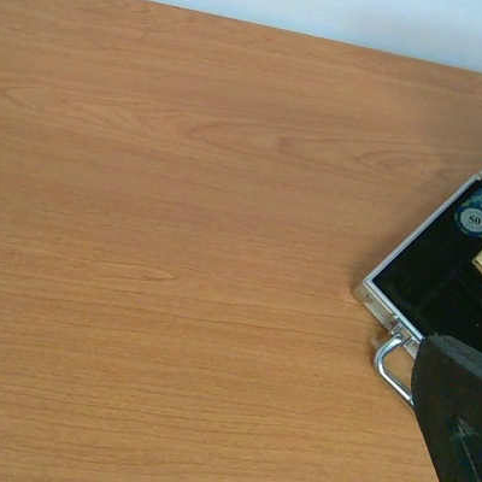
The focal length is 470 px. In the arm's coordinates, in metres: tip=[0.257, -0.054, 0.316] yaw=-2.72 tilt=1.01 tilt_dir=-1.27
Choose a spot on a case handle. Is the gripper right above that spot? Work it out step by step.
Case handle: pixel (398, 340)
Where the gripper would land: (125, 456)
Gap right in the picture ≈ 0.226 m
Gap up in the picture ≈ 0.088 m
Picture right, in the arm's axes = (cos(yaw), sin(yaw)) = (cos(-2.72), sin(-2.72)) = (-0.912, -0.409)
Picture up, in the arm's axes = (-sin(yaw), cos(yaw)) = (0.409, -0.912)
Move = gap right · picture right + gap up · picture up = 0.226 · (-0.912, -0.409) + 0.088 · (0.409, -0.912) = (-0.170, -0.173) m
Goal = tip + move = (0.257, -0.054) + (-0.170, -0.173) = (0.087, -0.227) m
Length of the move = √((-0.170)² + (-0.173)²) = 0.243 m
Lined up (within 0.02 m)? 0.243 ≥ 0.02, so no
